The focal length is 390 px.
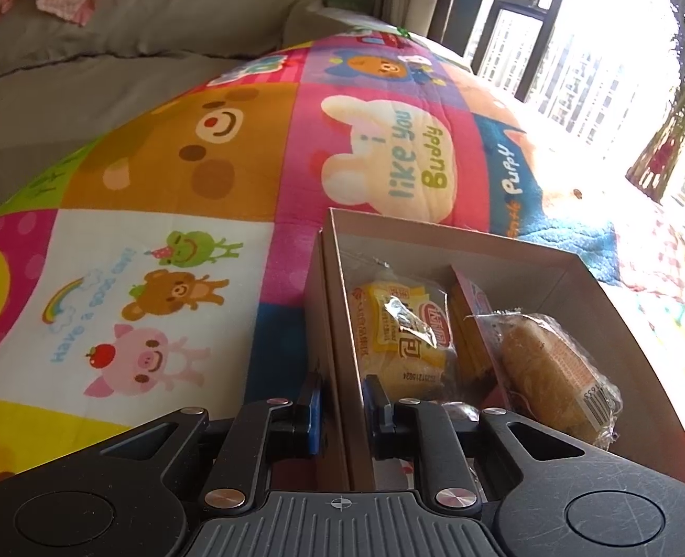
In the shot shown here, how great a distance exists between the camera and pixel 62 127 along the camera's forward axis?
0.550 meters

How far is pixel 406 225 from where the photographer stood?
22.6 centimetres

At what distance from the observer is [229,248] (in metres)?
0.288

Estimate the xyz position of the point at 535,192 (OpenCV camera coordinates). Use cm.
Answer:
(20.9, -9.5, 38.3)

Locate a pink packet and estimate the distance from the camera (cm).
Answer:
[474,320], 21.0 cm

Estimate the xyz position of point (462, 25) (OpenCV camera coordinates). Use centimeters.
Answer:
(37.4, -79.2, 100.3)

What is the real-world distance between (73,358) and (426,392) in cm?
19.9

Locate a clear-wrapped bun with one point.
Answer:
(548,368)

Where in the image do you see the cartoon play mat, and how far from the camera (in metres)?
(171, 163), 0.305 metres

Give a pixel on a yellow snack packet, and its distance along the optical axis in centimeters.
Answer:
(401, 337), 19.5 centimeters

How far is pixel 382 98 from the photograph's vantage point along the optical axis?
0.389 metres

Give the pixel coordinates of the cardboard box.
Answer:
[594,310]

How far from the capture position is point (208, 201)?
30.7cm

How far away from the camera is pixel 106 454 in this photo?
0.065 metres

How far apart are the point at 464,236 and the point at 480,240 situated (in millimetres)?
13

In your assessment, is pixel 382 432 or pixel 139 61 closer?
pixel 382 432

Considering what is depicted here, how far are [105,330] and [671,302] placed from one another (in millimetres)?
625

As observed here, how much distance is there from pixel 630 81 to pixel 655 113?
0.402 m

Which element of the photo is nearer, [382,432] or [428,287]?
[382,432]

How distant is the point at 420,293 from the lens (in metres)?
0.219

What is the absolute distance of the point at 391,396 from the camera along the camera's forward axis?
0.600 ft

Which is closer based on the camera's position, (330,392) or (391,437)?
(391,437)
